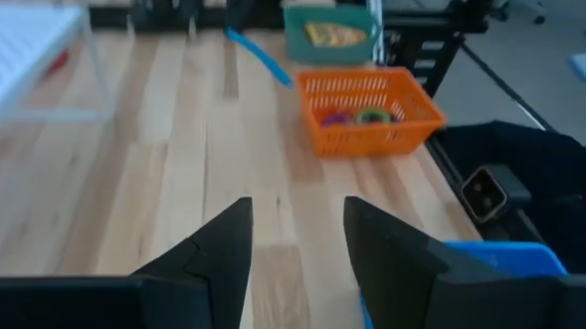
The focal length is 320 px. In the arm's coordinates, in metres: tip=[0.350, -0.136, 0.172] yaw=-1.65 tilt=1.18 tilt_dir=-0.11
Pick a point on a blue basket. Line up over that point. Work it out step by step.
Blue basket: pixel (521, 258)
Where the gripper would land: below the image
Offset right in the image ≈ 0.195 m
Offset up in the image ≈ 0.062 m
Image right, in the arm's axes = (cos(yaw), sin(yaw)) = (cos(-1.65), sin(-1.65)) = (-0.079, -0.997)
Image up, in the arm's axes = (-sin(yaw), cos(yaw)) = (0.997, -0.079)
Move = offset right × image right + offset up × image up = 0.195 × (-0.079, -0.997) + 0.062 × (0.997, -0.079) = (0.046, -0.199) m
Goal = tip + move = (0.350, -0.136) + (0.046, -0.199) = (0.396, -0.335) m
Distance to move = √(0.046² + (-0.199)²) = 0.204 m
Lined up to begin with (within 0.02 m)? 0.204 ≥ 0.02, so no
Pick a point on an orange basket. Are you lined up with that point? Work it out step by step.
Orange basket: pixel (351, 90)
Where the gripper would land: below the image
Offset right in the image ≈ 0.104 m
Offset up in the image ≈ 0.309 m
Image right, in the arm's axes = (cos(yaw), sin(yaw)) = (cos(-1.65), sin(-1.65)) = (-0.079, -0.997)
Image up, in the arm's axes = (-sin(yaw), cos(yaw)) = (0.997, -0.079)
Move = offset right × image right + offset up × image up = 0.104 × (-0.079, -0.997) + 0.309 × (0.997, -0.079) = (0.300, -0.128) m
Goal = tip + move = (0.350, -0.136) + (0.300, -0.128) = (0.650, -0.264) m
Distance to move = √(0.300² + (-0.128)²) = 0.326 m
Lined up (within 0.02 m)? 0.326 ≥ 0.02, so no
